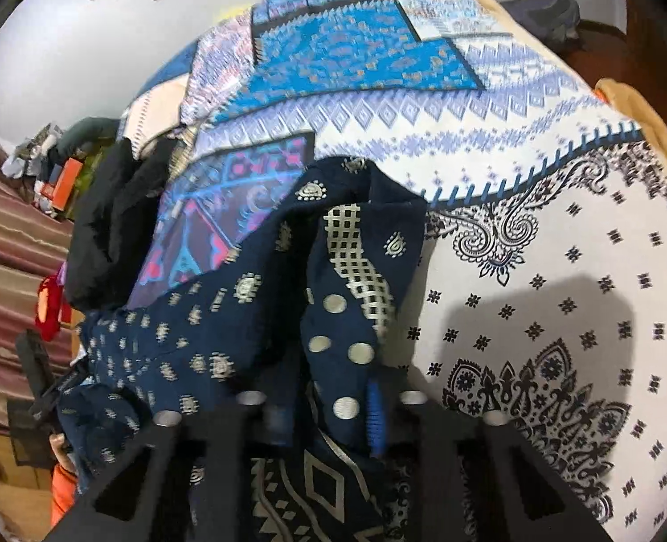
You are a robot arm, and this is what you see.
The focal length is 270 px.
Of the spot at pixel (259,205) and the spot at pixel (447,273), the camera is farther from the spot at pixel (259,205).
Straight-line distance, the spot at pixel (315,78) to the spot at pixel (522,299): 24.8 centimeters.
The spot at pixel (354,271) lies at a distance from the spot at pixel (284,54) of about 33.8 centimeters.
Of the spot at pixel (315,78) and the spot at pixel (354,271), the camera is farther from the spot at pixel (315,78).
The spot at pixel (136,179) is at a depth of 23.5 centimeters.
